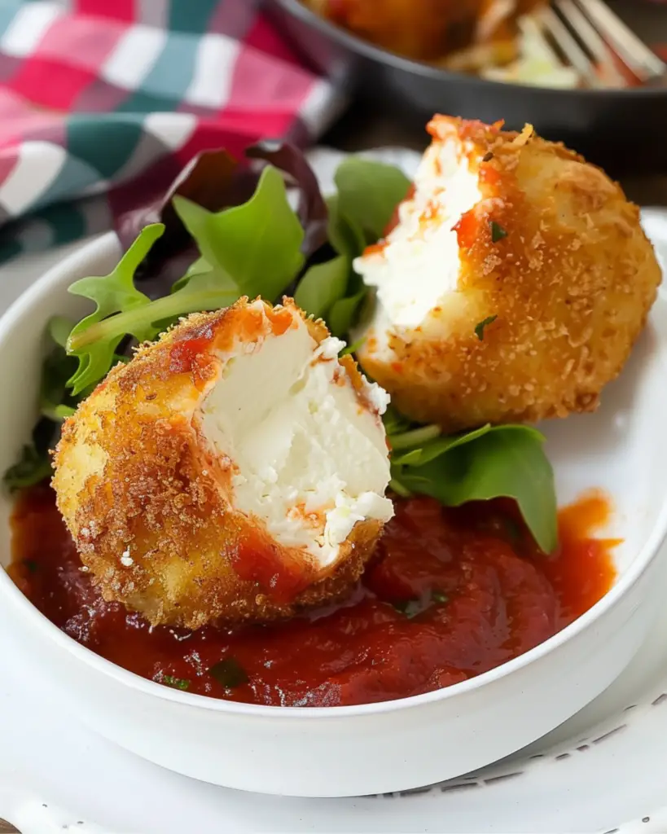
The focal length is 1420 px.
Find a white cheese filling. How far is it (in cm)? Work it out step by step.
Location: (301, 441)
Opposite edges: (258, 344), (336, 559)
Apparent span = sqrt((336 - 258)^2 + (559 - 344)^2) = 229 px
Actual span ≈ 3.4 cm
Distance from the camera = focal length * actual span / apparent span = 1420 * 3.4 / 229 = 21.1 cm
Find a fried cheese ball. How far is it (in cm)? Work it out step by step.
Location: (227, 469)
Opposite edges: (82, 556), (375, 386)
Apparent span = sqrt((375 - 82)^2 + (556 - 386)^2) = 339 px
Actual span ≈ 5.1 cm
Distance from the camera = focal length * actual span / apparent span = 1420 * 5.1 / 339 = 21.4 cm
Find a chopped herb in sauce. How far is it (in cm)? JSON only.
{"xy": [419, 603], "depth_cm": 22.8}
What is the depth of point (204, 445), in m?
0.21
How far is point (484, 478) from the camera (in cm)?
24.4
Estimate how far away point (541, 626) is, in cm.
22.3
